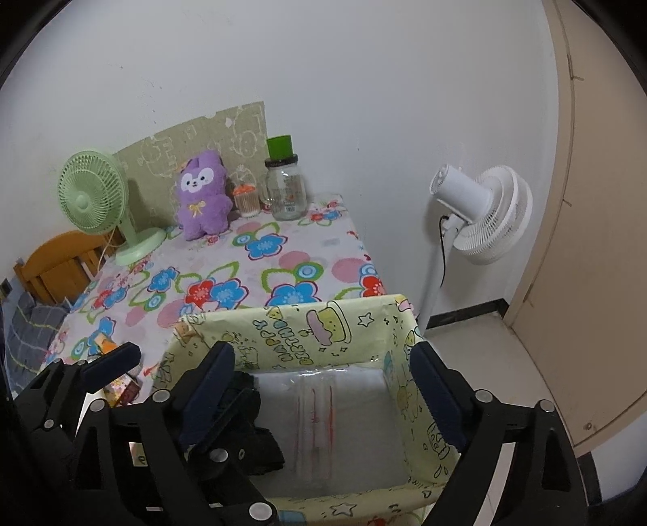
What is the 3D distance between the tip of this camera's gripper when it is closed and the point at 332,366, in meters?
0.12

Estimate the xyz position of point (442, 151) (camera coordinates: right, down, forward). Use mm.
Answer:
(361, -375, 610)

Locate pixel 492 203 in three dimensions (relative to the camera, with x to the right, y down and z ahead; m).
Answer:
(0.427, -0.184, 0.497)

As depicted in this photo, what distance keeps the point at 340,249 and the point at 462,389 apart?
375mm

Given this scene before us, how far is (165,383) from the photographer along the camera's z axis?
0.491 feet

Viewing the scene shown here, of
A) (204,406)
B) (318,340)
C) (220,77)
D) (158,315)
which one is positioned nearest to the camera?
(204,406)

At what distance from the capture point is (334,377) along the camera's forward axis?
22.9 centimetres

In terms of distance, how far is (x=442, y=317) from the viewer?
1.10 metres

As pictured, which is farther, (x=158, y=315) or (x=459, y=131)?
(x=459, y=131)

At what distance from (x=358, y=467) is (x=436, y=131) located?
76.9 cm

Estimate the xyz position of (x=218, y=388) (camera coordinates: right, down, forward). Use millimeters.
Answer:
(-42, 45, 88)

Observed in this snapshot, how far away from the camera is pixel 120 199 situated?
0.40 m

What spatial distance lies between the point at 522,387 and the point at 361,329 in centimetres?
115.7

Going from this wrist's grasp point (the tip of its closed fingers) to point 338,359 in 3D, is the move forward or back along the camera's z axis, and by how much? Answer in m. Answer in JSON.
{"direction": "forward", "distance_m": 0.096}

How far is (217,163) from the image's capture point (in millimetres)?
537

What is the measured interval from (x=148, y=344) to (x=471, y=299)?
4.018 ft

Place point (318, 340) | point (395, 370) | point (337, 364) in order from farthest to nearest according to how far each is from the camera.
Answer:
point (337, 364) > point (318, 340) > point (395, 370)

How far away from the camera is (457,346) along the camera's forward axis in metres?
1.04

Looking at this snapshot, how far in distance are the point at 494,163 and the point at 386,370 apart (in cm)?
81.9

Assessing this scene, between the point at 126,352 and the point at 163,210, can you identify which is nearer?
the point at 126,352

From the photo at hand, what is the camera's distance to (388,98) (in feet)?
1.68

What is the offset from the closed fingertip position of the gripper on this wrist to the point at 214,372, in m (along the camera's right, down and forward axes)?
(-0.043, 0.000, -0.044)

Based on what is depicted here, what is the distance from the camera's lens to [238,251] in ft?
1.55

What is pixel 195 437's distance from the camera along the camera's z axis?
0.209 ft

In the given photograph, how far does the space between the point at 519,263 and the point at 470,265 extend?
30.9cm

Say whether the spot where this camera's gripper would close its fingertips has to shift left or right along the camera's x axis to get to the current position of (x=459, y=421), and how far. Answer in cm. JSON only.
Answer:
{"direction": "right", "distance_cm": 4.3}
